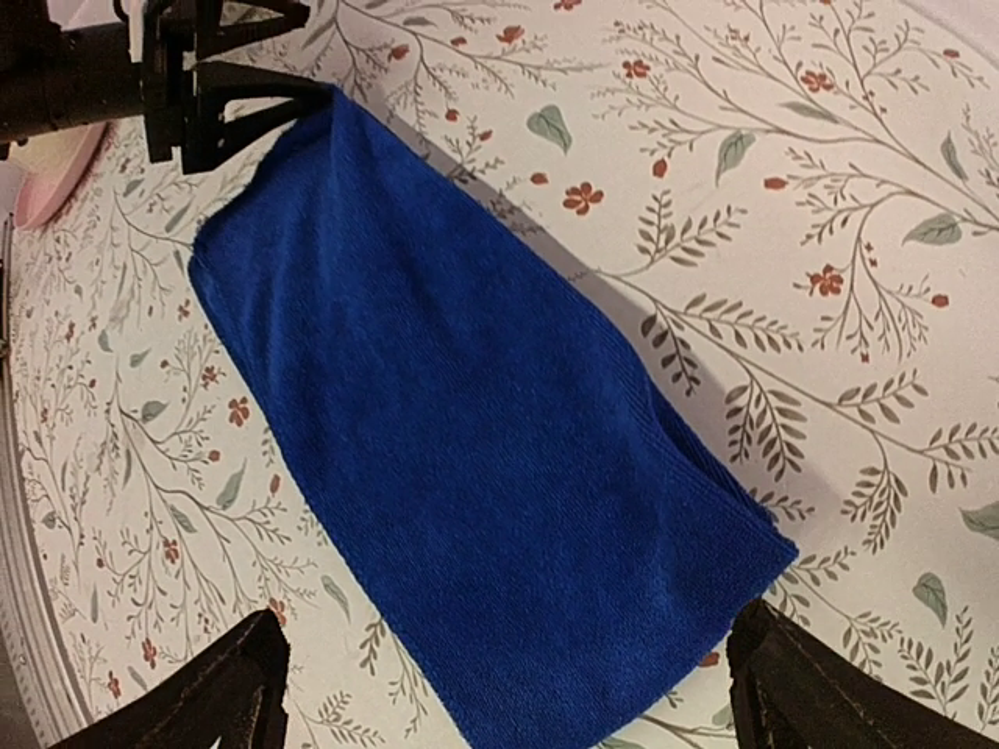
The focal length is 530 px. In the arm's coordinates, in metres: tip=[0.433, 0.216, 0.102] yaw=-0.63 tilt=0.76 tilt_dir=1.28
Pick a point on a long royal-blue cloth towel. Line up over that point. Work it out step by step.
Long royal-blue cloth towel: pixel (550, 539)
Spot straight below the gripper: (586, 583)
Offset right in the image ≈ -0.012 m
Offset up in the image ≈ 0.017 m
Image right, in the arm's axes = (cos(yaw), sin(yaw)) = (cos(-0.63), sin(-0.63)) = (0.808, -0.589)
Image up, in the arm's axes = (-sin(yaw), cos(yaw)) = (0.589, 0.808)
Move = offset right × image right + offset up × image up = -0.012 × (0.808, -0.589) + 0.017 × (0.589, 0.808) = (0.000, 0.021) m
New position = tip + move = (0.433, 0.216) + (0.000, 0.021) = (0.433, 0.237) m
Distance to move = √(0.000² + 0.021²) = 0.021 m
Lined up before moving (within 0.02 m)? 0.021 ≥ 0.02, so no
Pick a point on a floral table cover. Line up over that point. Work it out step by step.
Floral table cover: pixel (760, 178)
Spot straight below the gripper: (586, 583)
Offset right in the image ≈ 0.085 m
Offset up in the image ≈ 0.153 m
Image right, in the arm's axes = (cos(yaw), sin(yaw)) = (cos(-0.63), sin(-0.63)) = (0.808, -0.589)
Image up, in the arm's axes = (-sin(yaw), cos(yaw)) = (0.589, 0.808)
Move = offset right × image right + offset up × image up = 0.085 × (0.808, -0.589) + 0.153 × (0.589, 0.808) = (0.159, 0.074) m
New position = tip + move = (0.433, 0.216) + (0.159, 0.074) = (0.592, 0.290) m
Distance to move = √(0.159² + 0.074²) = 0.175 m
Lined up before moving (within 0.02 m)? 0.175 ≥ 0.02, so no
